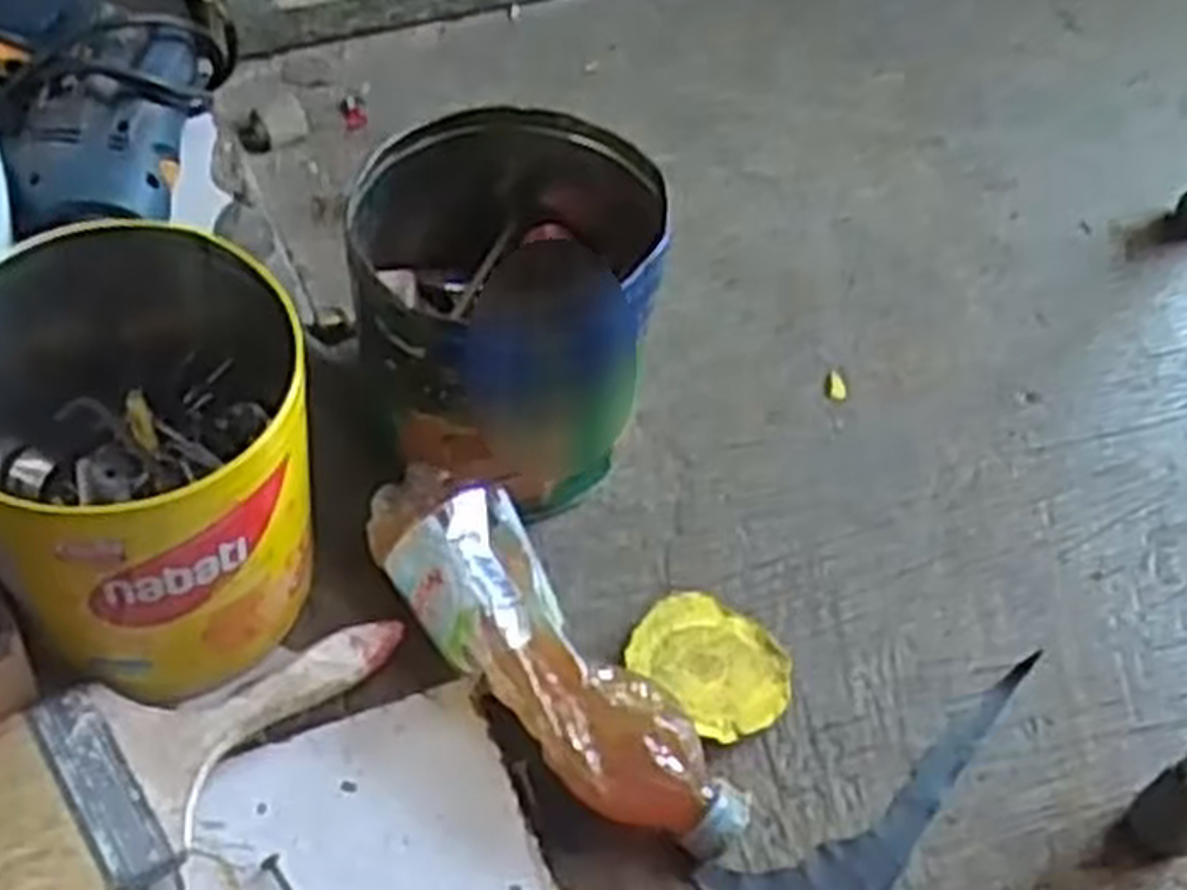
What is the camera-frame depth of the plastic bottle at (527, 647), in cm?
61.0
